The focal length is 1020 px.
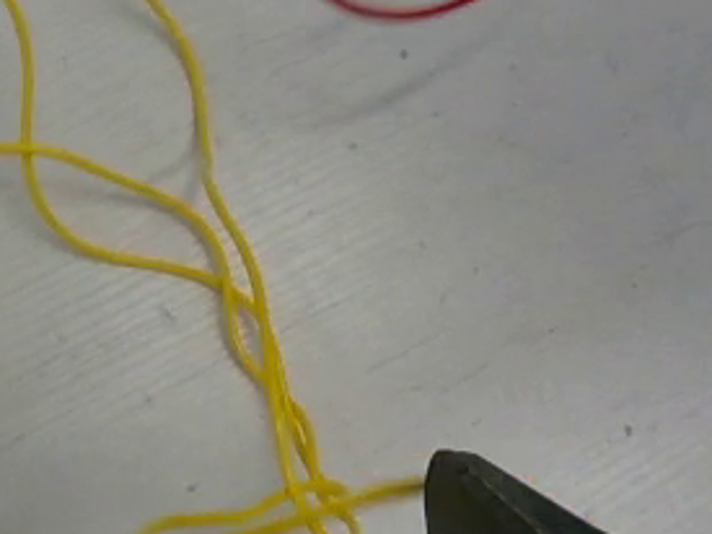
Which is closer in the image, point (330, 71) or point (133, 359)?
point (133, 359)

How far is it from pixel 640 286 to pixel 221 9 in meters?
0.160

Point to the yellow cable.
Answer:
[22,151]

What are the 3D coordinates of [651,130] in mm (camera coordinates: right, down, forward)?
(94, -43, 354)

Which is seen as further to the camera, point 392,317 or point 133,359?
point 392,317

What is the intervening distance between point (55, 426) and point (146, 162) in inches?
3.35

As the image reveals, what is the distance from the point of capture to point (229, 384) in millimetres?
305

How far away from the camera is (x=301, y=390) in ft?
1.018

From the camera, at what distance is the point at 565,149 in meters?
0.345

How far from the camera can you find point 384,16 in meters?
0.338

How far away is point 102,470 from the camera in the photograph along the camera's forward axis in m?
0.291

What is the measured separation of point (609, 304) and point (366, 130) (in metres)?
0.095

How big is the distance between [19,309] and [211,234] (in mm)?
62

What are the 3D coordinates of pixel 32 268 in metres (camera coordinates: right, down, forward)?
(-0.097, 0.000, 0.296)

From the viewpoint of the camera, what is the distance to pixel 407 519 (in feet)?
1.023

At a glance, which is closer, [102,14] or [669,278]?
[102,14]

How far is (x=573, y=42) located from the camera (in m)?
0.352

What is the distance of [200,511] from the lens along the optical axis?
0.972 ft
